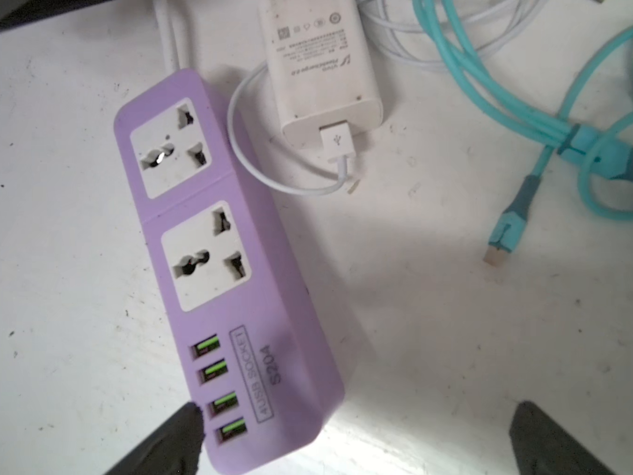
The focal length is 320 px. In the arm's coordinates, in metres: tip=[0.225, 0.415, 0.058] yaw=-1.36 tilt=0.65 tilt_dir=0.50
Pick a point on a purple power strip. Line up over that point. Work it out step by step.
Purple power strip: at (222, 273)
Spot straight below the gripper: (379, 375)
Gap right in the image ≈ -0.060 m
Gap up in the image ≈ 0.041 m
Image right, in the arm's axes = (cos(yaw), sin(yaw)) = (cos(-1.36), sin(-1.36)) = (0.209, -0.978)
Image up, in the arm's axes = (-sin(yaw), cos(yaw)) = (0.978, 0.209)
Move = gap right × image right + gap up × image up = -0.060 × (0.209, -0.978) + 0.041 × (0.978, 0.209) = (0.028, 0.067) m
Target = tip + move = (0.225, 0.415) + (0.028, 0.067) = (0.253, 0.482) m
Distance to move = √(0.028² + 0.067²) = 0.073 m
Already lined up (within 0.02 m)? 0.073 ≥ 0.02, so no
